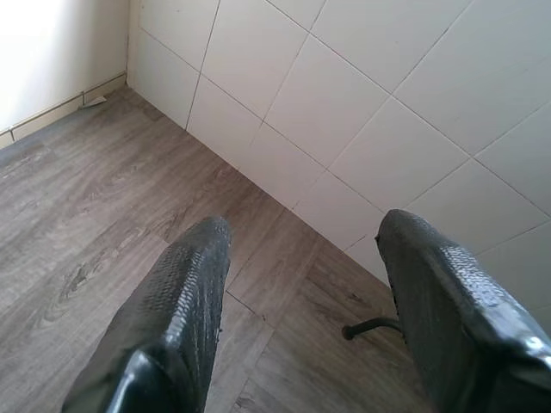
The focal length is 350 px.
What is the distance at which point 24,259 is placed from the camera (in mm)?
683

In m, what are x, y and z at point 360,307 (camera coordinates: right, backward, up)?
(0.229, -0.944, -0.282)

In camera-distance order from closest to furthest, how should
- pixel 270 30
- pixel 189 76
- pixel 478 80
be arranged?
pixel 478 80
pixel 270 30
pixel 189 76

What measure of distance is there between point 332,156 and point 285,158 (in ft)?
0.434

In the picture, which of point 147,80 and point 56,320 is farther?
point 147,80

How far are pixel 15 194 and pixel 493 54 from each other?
36.93 inches

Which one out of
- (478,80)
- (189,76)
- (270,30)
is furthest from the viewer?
(189,76)

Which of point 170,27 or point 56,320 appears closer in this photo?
point 56,320

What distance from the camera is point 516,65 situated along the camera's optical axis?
533 millimetres

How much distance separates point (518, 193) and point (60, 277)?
0.902 m

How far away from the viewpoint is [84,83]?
86.2cm

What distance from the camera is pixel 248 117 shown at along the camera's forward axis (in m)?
0.859

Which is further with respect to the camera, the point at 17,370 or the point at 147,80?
the point at 147,80

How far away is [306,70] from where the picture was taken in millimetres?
704

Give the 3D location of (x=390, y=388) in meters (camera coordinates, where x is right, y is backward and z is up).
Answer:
(0.286, -0.867, -0.461)

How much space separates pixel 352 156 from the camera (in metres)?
0.786

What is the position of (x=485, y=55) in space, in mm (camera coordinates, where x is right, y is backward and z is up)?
(329, -543, 231)

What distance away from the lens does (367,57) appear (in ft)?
2.066

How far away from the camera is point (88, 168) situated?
83.7 centimetres

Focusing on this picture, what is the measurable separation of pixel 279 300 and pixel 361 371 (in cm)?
26.7

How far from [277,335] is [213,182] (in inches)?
16.84

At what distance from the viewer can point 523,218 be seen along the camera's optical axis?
26.93 inches

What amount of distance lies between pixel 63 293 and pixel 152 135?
46.5 centimetres
